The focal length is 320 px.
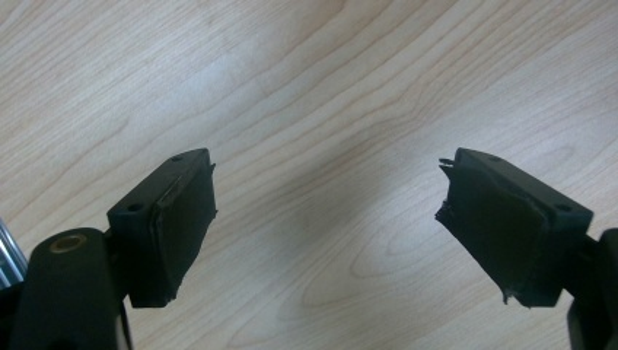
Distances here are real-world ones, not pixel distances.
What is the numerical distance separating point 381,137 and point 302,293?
9.0 cm

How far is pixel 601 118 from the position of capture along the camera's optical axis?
0.509 ft

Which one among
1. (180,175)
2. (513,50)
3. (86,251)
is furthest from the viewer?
(513,50)

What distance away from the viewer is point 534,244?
0.071 m

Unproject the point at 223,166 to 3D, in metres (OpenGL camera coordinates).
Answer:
(-0.044, 0.004, -0.164)

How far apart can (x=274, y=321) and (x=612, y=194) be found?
182 millimetres

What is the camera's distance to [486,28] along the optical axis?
15.6 cm

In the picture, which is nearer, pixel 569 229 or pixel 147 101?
pixel 569 229

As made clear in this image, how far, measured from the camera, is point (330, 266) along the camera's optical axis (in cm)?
16.3

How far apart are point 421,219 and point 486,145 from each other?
0.161 feet

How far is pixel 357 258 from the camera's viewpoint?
16.2 centimetres

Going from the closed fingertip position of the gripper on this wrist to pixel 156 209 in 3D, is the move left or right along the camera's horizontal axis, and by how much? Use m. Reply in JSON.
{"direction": "left", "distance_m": 0.040}

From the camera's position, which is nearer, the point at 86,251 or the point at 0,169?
the point at 86,251

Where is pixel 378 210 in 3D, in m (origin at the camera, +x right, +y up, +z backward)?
(0.035, -0.018, -0.161)

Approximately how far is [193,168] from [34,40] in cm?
15.1

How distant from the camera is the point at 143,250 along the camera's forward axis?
0.071 meters

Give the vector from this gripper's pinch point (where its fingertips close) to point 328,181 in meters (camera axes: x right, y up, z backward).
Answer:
(0.005, -0.008, -0.054)

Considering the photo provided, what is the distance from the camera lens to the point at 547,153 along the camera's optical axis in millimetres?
157

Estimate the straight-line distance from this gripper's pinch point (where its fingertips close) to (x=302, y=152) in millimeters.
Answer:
55

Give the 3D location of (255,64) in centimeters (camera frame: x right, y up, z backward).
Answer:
(-2.7, 5.6, -16.2)

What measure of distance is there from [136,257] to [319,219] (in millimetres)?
101

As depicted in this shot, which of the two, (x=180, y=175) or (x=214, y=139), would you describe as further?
(x=214, y=139)

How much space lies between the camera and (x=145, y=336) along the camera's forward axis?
6.64 inches

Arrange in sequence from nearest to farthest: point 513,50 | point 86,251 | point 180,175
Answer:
point 86,251 < point 180,175 < point 513,50

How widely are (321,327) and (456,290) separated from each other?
0.072m

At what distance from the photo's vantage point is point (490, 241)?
3.38 inches

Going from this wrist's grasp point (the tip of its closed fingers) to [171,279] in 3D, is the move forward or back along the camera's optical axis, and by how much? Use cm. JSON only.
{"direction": "back", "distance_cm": 3.2}
